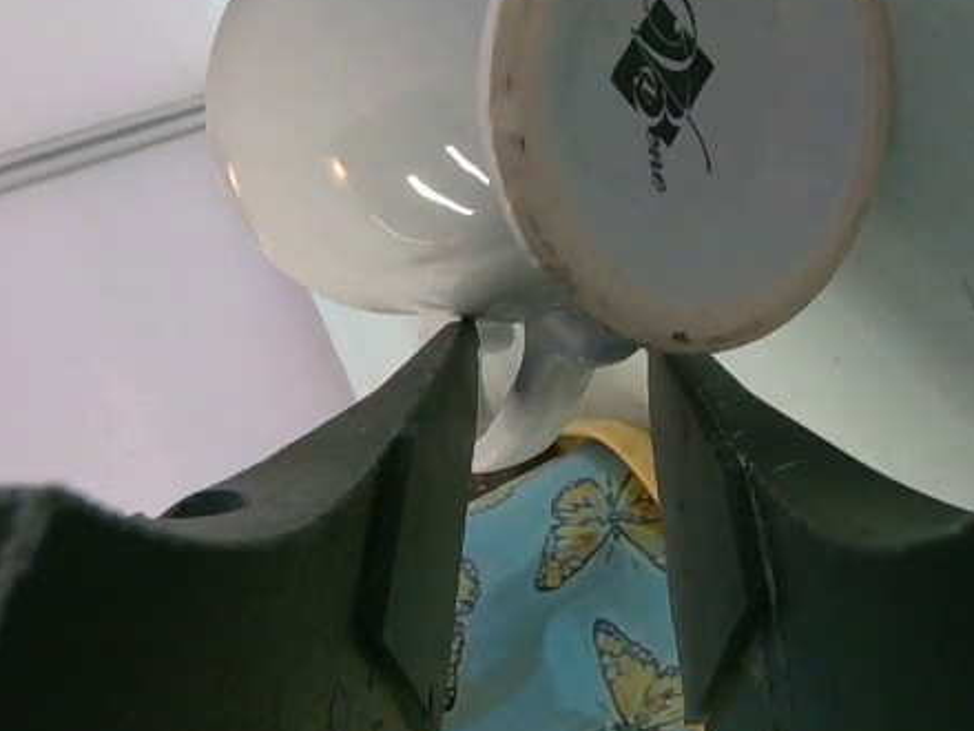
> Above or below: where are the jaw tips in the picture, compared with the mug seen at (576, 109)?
Below.
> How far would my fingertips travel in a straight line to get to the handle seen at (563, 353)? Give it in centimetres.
Approximately 0.6 cm.
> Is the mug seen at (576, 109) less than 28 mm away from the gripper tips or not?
No
